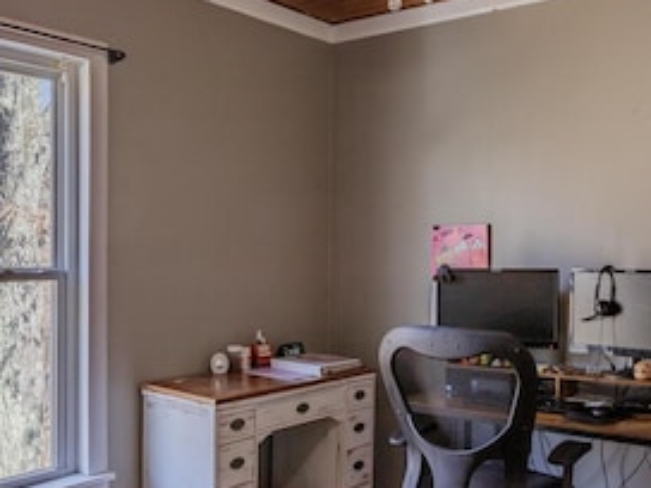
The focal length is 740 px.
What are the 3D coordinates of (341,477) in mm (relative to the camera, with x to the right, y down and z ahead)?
(81, 1034, 3259)

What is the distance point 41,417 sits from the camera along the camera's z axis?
2.90 m

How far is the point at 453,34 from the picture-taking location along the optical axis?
11.1ft

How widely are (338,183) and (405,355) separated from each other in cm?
104

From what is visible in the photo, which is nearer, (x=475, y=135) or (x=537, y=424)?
(x=537, y=424)

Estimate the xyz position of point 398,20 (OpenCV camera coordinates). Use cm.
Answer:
(37, -109, 359)

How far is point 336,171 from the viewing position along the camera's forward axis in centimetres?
389

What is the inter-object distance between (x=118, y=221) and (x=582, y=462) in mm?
2105

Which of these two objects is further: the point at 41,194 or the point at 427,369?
the point at 427,369

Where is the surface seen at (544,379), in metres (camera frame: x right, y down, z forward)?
(0.86, 0.53, 2.79)

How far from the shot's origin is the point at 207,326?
10.9 feet

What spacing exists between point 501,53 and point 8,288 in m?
2.19

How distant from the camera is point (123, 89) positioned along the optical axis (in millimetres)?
3020

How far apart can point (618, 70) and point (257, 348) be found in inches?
77.2

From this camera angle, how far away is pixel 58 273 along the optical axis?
2924 mm

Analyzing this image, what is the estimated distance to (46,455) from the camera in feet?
9.55

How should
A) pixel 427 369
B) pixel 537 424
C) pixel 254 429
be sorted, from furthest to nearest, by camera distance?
1. pixel 427 369
2. pixel 254 429
3. pixel 537 424

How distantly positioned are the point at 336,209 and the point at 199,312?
97cm

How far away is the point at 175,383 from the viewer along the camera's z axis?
306 centimetres

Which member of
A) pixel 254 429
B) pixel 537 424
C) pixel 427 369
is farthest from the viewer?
pixel 427 369

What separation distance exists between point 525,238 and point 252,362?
4.38 ft

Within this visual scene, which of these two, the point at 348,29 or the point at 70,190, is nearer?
the point at 70,190

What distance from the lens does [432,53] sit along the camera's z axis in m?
3.48
